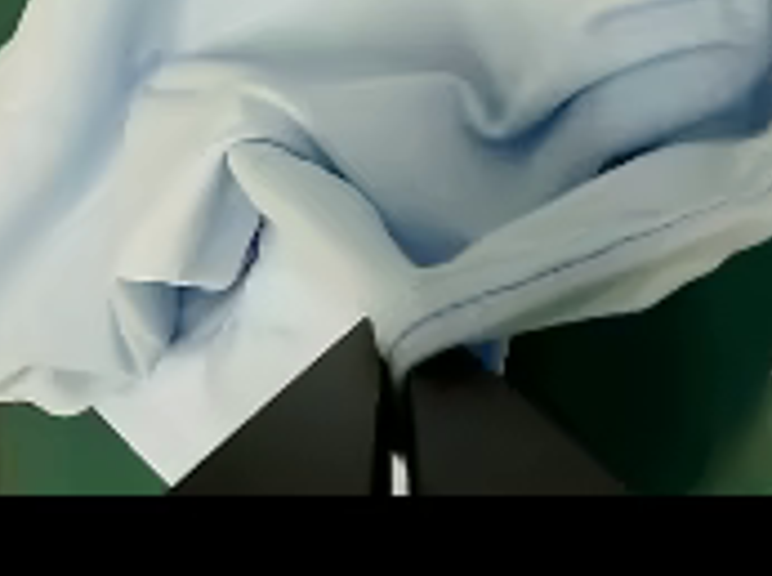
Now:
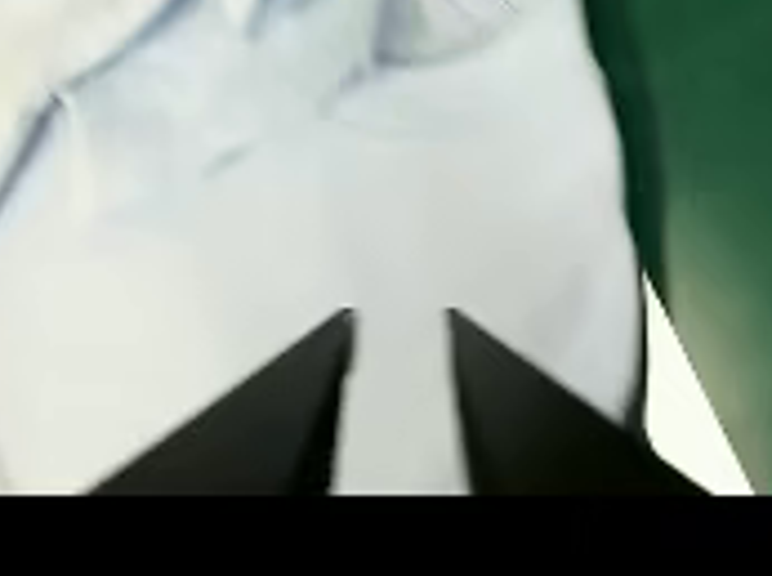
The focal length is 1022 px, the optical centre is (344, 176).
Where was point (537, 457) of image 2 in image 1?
on the gripper
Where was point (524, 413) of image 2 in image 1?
on the gripper
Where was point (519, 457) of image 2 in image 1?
on the gripper
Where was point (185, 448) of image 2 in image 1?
on the gripper
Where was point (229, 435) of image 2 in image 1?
on the gripper
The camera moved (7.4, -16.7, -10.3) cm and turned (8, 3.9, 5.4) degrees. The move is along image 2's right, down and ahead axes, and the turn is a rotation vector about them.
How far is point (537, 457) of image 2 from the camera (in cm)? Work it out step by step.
Same point in image 1: it moves with the camera, so can't triangulate
Depth ≈ 11.6 cm
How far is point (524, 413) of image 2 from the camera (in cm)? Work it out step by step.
Same point in image 1: it moves with the camera, so can't triangulate
Depth ≈ 12.6 cm
